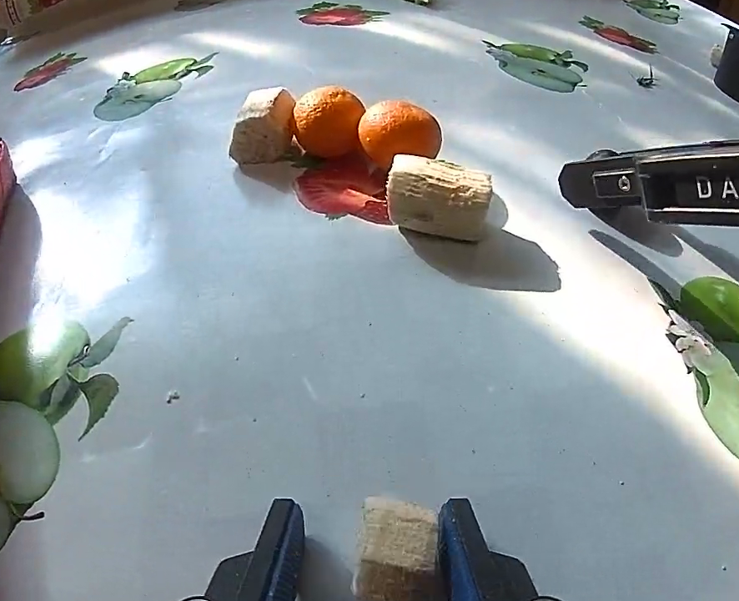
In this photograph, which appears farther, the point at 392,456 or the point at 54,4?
the point at 54,4

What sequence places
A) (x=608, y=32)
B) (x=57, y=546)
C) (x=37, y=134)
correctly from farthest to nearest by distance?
(x=608, y=32)
(x=37, y=134)
(x=57, y=546)

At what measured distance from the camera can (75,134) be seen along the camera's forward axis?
27.2cm

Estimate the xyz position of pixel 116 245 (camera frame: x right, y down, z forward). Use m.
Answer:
(-0.104, -0.026, 0.195)

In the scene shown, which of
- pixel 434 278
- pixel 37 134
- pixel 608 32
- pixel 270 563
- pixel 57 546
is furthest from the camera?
pixel 608 32

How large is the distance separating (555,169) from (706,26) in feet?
1.562

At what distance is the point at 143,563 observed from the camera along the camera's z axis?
11.2cm

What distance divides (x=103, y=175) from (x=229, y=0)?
1.112ft

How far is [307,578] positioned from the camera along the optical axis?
0.111 m

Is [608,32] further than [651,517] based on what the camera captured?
Yes

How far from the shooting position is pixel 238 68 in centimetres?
31.5

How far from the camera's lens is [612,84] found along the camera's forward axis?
315 mm

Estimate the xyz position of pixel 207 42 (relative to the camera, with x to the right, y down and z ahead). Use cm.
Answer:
(-12.6, -21.0, 36.0)

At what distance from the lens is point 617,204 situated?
18.4 centimetres

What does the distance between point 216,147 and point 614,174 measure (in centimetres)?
18.2

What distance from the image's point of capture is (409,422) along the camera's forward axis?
0.141 m

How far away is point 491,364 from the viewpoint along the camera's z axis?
15.5 cm

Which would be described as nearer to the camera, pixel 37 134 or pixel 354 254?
pixel 354 254

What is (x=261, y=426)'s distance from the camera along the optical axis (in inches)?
5.51

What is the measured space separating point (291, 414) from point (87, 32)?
533 mm

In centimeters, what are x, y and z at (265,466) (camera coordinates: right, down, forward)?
(-2.8, 4.4, 13.2)

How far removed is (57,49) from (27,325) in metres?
0.430

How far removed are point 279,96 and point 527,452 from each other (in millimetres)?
183
